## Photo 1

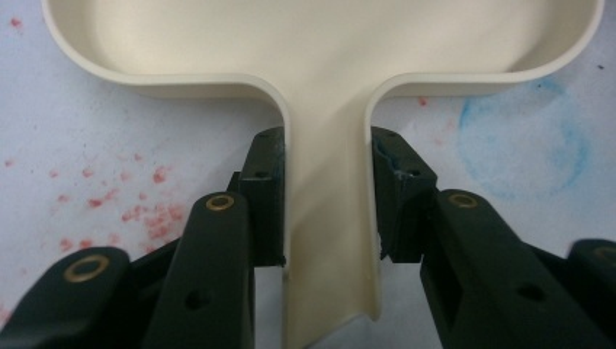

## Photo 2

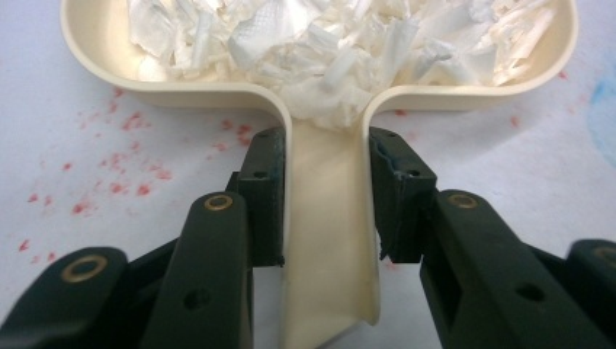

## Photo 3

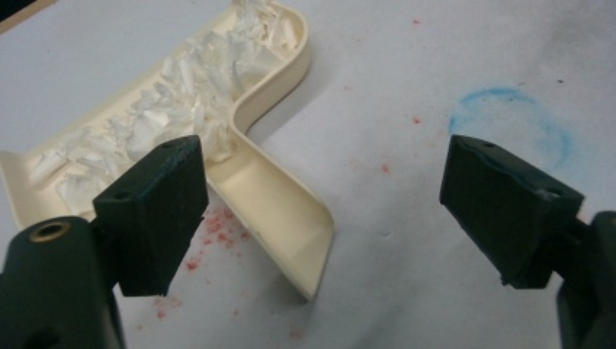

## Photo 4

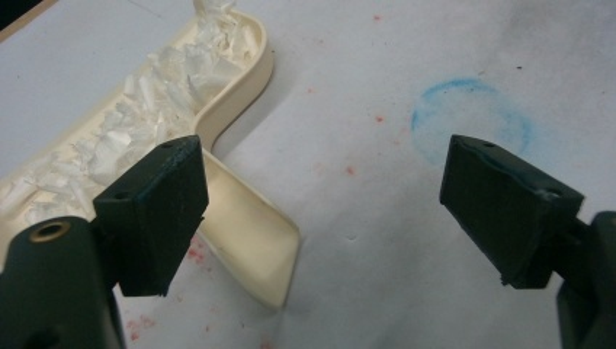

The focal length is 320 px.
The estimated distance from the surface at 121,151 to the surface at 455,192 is 14.3 centimeters.
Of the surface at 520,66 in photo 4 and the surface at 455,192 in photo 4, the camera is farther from the surface at 520,66 in photo 4.
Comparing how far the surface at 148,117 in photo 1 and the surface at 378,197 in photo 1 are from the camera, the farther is the surface at 148,117 in photo 1.
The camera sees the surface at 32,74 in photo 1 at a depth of 11.8 centimeters.
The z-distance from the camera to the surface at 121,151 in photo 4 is 14.8 centimeters.
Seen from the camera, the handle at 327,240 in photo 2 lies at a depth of 9.9 centimeters.
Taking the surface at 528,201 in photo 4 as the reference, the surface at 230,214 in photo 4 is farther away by 7.6 centimeters.
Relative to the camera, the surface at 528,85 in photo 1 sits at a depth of 11.3 centimeters.
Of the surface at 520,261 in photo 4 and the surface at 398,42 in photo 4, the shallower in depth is the surface at 520,261 in photo 4.
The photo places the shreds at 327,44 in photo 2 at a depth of 9.0 centimeters.
